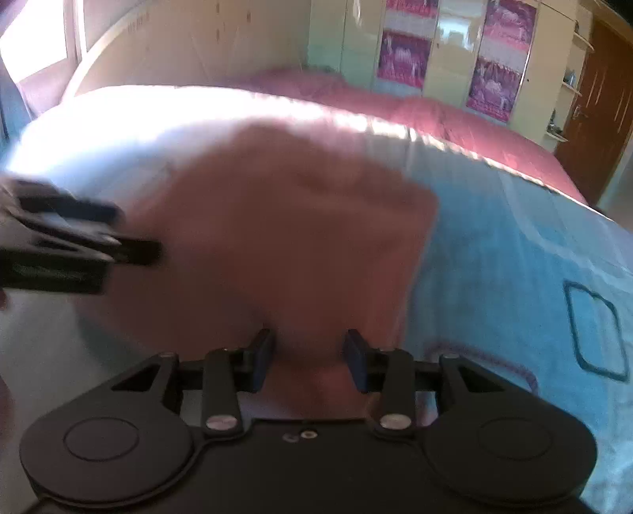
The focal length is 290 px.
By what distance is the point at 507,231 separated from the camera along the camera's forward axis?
0.917ft

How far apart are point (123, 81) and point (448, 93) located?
2.281m

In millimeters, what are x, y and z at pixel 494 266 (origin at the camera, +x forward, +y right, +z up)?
(240, 167, 10)

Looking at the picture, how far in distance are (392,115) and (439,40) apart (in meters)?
1.259

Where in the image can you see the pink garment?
(285,237)

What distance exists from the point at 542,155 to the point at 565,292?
1.673m

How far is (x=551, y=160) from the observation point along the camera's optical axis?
125.1 centimetres

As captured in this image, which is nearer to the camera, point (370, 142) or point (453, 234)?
point (453, 234)

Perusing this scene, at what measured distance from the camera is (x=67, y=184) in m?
0.275

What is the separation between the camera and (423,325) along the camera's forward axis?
19.6 centimetres

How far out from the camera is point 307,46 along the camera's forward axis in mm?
1949

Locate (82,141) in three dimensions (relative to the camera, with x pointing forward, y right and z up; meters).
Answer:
(0.362, -0.408, 0.239)

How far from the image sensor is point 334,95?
4.852 ft

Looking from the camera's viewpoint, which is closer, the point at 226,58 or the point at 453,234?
the point at 453,234

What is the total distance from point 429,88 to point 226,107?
224.4 centimetres

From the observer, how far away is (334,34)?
1841 mm

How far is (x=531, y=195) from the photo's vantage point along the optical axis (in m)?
0.342

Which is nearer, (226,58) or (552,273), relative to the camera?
(552,273)
